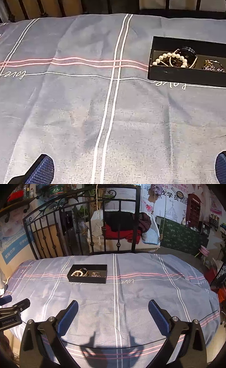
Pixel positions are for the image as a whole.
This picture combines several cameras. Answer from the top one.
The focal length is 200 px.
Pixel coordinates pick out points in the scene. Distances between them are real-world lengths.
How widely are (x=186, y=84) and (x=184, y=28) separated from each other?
18.5 cm

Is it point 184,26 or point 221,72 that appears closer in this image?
point 221,72

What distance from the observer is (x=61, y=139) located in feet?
1.08

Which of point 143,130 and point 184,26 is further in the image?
point 184,26

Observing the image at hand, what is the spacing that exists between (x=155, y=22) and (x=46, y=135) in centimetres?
38.9

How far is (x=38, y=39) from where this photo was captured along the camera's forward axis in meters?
0.53

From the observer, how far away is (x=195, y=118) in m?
0.34

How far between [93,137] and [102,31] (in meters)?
0.29

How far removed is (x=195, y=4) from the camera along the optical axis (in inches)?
40.72

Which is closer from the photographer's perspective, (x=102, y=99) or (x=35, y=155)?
(x=35, y=155)

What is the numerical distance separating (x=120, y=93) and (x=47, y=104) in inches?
5.78

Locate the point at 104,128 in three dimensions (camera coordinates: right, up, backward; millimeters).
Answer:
(-15, -62, -340)

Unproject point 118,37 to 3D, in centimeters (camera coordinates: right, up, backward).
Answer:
(1.2, 13.5, -48.7)

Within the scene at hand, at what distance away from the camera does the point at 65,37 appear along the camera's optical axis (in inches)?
20.04

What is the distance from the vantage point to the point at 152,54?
428mm

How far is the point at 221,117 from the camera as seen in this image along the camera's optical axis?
32.9 cm

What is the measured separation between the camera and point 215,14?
41.18 inches
